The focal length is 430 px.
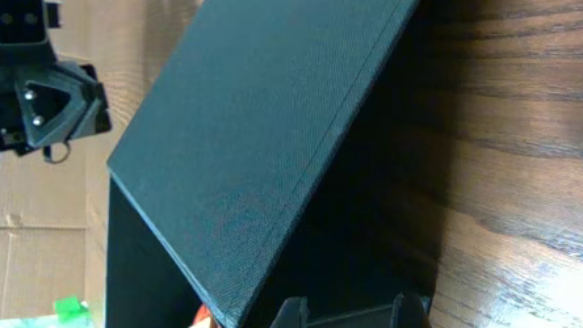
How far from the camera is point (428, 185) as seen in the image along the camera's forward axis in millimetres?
161

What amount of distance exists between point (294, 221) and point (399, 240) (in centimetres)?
7.4

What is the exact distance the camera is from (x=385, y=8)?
0.131 metres

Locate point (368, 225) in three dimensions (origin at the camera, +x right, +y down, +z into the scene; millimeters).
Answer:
(35, 27, 189)

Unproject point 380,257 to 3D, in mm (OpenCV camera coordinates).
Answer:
(39, 41, 183)

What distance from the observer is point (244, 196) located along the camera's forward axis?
0.138 metres

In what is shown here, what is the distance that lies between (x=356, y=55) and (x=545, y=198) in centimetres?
7.1

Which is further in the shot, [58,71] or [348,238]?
[58,71]

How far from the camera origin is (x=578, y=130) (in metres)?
0.117

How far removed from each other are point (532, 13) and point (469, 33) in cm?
2.2

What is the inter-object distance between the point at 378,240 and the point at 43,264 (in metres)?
1.009

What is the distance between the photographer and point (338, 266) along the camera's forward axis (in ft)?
0.560

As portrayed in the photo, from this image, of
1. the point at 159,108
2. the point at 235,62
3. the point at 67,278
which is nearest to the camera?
the point at 235,62

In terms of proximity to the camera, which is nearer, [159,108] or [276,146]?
[276,146]

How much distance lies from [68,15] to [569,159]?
1020mm

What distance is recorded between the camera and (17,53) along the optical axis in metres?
0.362

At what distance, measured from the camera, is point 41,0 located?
360 mm

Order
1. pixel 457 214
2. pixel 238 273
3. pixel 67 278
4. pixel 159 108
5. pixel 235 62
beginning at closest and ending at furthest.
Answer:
pixel 238 273
pixel 457 214
pixel 235 62
pixel 159 108
pixel 67 278

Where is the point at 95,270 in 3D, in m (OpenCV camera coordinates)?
(-0.411, 0.226, 0.897)

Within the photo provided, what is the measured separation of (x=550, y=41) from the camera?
0.124 m

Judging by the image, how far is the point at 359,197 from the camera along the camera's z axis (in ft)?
0.639

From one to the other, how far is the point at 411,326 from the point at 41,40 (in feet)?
1.317

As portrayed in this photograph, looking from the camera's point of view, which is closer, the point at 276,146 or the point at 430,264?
the point at 276,146
